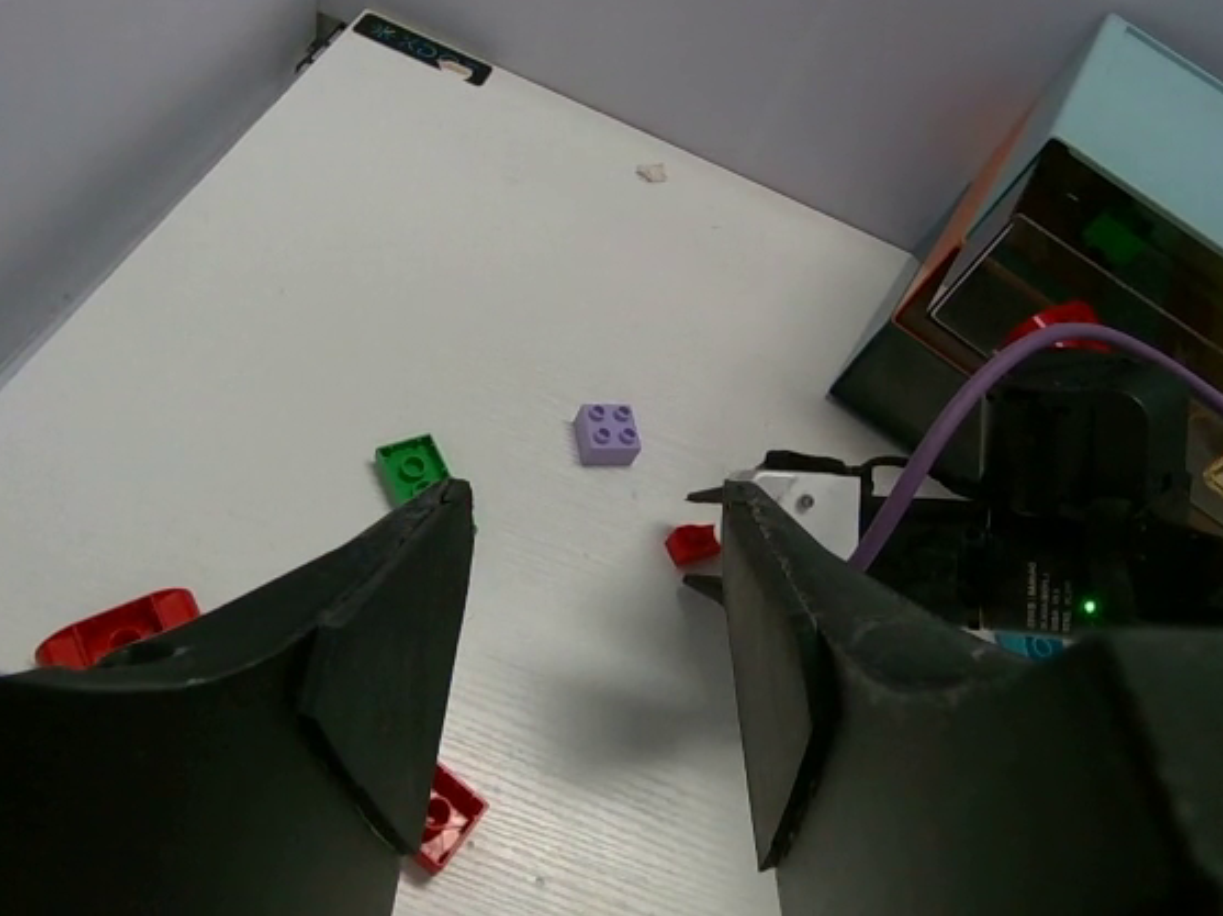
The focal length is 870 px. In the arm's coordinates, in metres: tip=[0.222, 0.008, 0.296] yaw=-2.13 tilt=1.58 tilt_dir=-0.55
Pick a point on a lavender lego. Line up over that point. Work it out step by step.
Lavender lego: pixel (604, 427)
Going straight down, the gripper lands at: (364, 858)
Offset right in the picture ≈ 0.089 m
Offset up in the picture ≈ 0.233 m
Picture right, in the arm's axes = (cos(yaw), sin(yaw)) = (cos(-2.13), sin(-2.13)) = (-0.531, -0.848)
Picture up, in the arm's axes = (-sin(yaw), cos(yaw)) = (0.848, -0.531)
Move = offset right * picture right + offset up * picture up = 0.089 * (-0.531, -0.848) + 0.233 * (0.848, -0.531) = (0.150, -0.199) m
New position = tip + move = (0.222, 0.008) + (0.150, -0.199) = (0.372, -0.191) m
Distance to move = sqrt(0.150^2 + (-0.199)^2) = 0.249 m
Lined up before the move (within 0.02 m)? 0.249 >= 0.02, so no
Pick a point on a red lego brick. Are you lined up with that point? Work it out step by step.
Red lego brick: pixel (77, 646)
Going straight down, the gripper lands at: (364, 858)
Offset right in the picture ≈ -0.131 m
Offset up in the picture ≈ 0.063 m
Picture right, in the arm's axes = (cos(yaw), sin(yaw)) = (cos(-2.13), sin(-2.13)) = (-0.531, -0.848)
Picture up, in the arm's axes = (-sin(yaw), cos(yaw)) = (0.848, -0.531)
Move = offset right * picture right + offset up * picture up = -0.131 * (-0.531, -0.848) + 0.063 * (0.848, -0.531) = (0.123, 0.078) m
New position = tip + move = (0.222, 0.008) + (0.123, 0.078) = (0.345, 0.086) m
Distance to move = sqrt(0.123^2 + 0.078^2) = 0.146 m
Lined up (within 0.02 m)? 0.146 >= 0.02, so no
